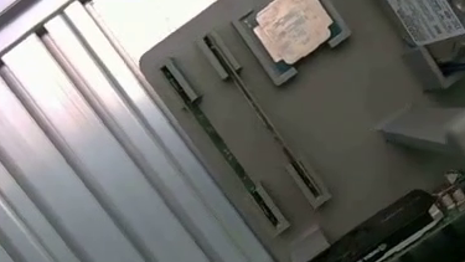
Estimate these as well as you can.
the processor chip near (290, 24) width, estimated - 4.8 cm
